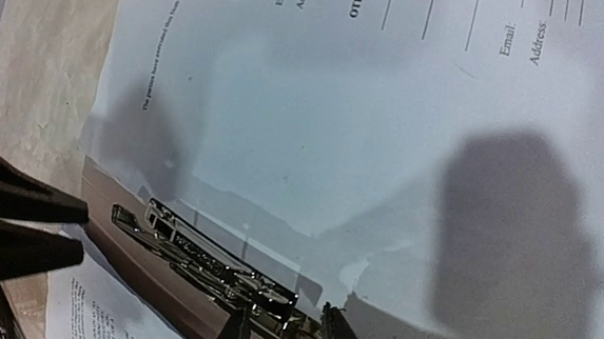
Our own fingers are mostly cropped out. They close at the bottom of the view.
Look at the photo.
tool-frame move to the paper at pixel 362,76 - 23 mm to the right, 60 mm up, 41 mm forward
